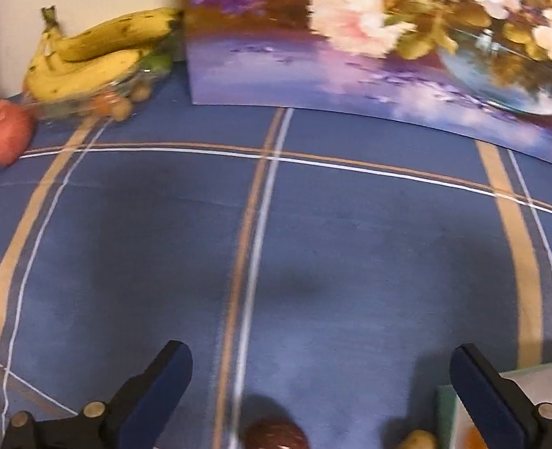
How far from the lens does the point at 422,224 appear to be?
8.25 inches

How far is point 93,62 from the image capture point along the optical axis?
9.97 inches

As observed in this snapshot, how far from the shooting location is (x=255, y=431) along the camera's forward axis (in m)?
0.132

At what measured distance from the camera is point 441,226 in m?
0.208

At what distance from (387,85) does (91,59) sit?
308 mm

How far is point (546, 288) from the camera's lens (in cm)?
17.2

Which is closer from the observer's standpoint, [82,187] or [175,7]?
[82,187]

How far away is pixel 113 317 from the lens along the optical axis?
0.185 meters

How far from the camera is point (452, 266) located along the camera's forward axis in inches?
7.51

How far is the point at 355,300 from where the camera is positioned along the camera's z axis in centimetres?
18.4

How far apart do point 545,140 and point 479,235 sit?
6.69 inches

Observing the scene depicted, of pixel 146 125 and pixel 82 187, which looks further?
pixel 146 125

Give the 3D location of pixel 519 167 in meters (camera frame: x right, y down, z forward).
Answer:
(0.246, -0.066, 0.244)

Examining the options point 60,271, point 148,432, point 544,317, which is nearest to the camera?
point 148,432

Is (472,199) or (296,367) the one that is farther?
(472,199)

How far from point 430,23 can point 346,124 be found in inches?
4.85

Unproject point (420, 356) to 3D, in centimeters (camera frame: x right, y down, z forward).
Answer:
(8.7, 8.0, 16.3)

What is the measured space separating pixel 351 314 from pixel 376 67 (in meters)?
0.206

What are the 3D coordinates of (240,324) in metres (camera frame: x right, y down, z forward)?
(-0.022, 0.060, 0.181)

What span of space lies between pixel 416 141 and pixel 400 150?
0.024 metres

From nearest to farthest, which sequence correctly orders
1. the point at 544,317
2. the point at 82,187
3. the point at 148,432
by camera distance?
the point at 148,432 → the point at 544,317 → the point at 82,187

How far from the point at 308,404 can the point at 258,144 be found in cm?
20.0

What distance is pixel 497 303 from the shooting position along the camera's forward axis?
0.567 ft
